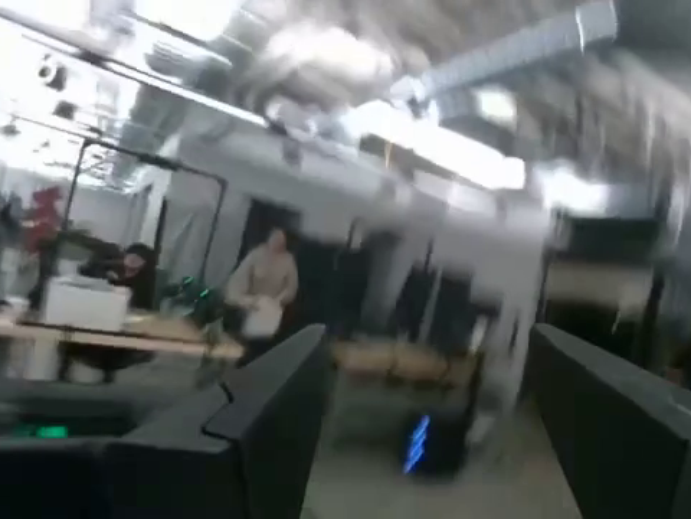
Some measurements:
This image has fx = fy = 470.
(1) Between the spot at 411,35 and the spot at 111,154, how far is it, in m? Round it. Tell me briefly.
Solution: 2.2 metres or so.
